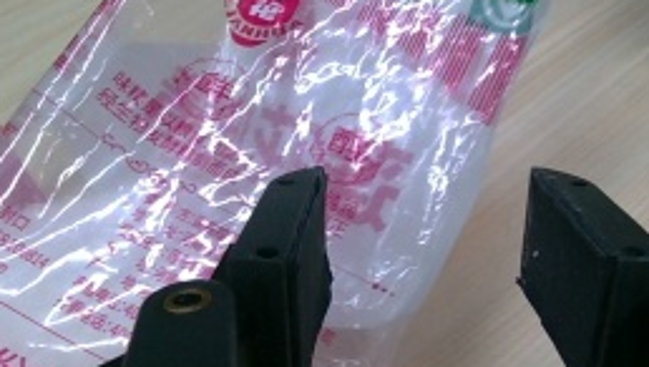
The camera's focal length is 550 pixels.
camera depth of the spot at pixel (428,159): 13.7 cm.
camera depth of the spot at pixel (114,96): 14.9 cm.
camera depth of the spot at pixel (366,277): 13.1 cm.
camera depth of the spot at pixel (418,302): 12.9 cm.
